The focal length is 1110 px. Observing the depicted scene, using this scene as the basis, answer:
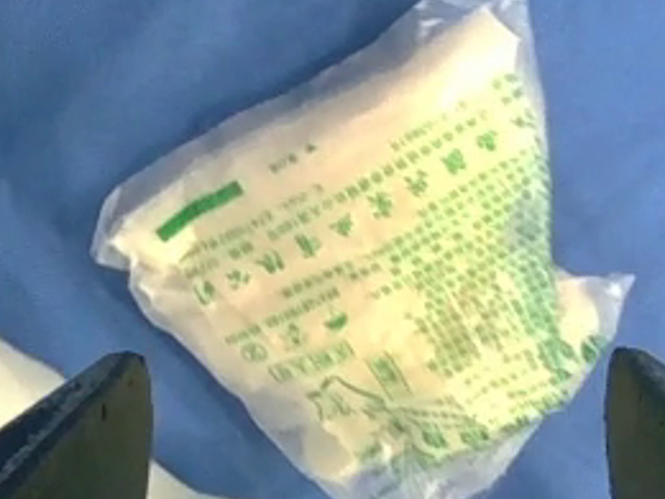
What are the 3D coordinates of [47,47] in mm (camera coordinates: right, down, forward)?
(-48, -35, 191)

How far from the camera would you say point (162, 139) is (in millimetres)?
210

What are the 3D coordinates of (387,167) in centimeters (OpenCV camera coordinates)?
(1.0, -1.5, 20.6)

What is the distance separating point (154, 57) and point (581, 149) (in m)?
0.109

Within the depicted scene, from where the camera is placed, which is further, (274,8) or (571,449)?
(571,449)

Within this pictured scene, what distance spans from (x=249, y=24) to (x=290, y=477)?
0.387 feet

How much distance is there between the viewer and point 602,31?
243 millimetres

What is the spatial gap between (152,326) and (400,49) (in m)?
0.076

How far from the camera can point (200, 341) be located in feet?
0.724

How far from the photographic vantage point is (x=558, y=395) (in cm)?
24.0

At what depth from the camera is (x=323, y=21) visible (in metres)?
0.211

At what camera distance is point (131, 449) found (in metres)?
0.137

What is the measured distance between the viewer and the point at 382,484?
0.826 ft

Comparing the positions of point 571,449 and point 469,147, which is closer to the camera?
point 469,147

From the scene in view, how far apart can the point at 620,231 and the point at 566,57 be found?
0.059 m

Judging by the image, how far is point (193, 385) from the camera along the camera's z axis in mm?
244

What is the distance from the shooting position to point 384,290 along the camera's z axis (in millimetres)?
214

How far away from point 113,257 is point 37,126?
0.029m

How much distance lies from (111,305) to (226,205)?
0.117 feet

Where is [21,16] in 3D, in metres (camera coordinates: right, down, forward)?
(-0.052, -0.039, 0.186)
